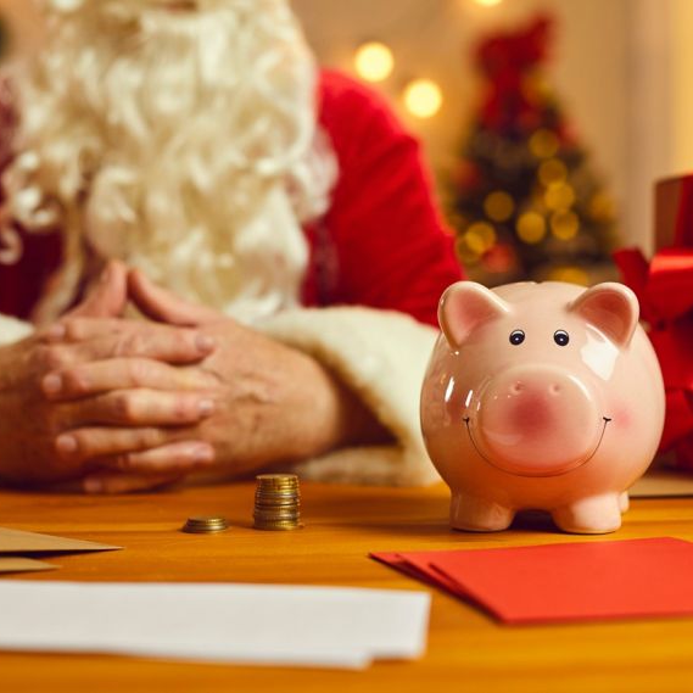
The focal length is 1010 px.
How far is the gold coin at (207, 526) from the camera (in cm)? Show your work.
Opposite edges: (182, 526), (227, 525)
Real size: about 3.1 cm
Size in the image = sqrt((227 - 182)^2 + (526 - 525)^2) = 45 px
Depth = focal length * real size / size in the image = 1010 * 3.1 / 45 = 69.6 cm
